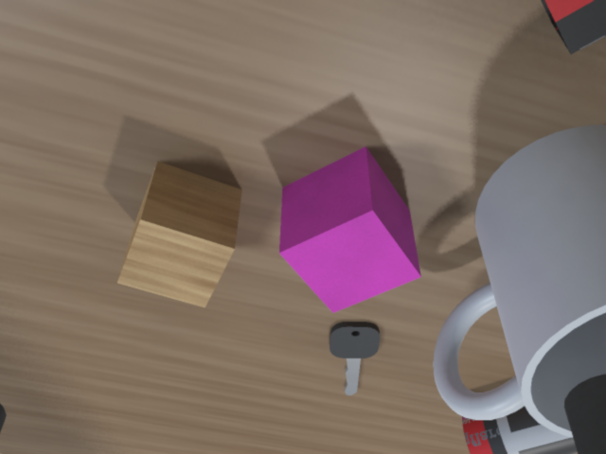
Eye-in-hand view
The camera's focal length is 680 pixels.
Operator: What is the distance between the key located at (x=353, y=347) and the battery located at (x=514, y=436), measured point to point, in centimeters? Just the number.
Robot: 9.3
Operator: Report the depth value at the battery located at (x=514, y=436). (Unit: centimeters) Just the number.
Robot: 33.3
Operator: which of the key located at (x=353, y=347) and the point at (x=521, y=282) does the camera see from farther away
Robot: key located at (x=353, y=347)
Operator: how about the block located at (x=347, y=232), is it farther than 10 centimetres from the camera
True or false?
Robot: true
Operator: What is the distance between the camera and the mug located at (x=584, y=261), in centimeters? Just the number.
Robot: 20.1
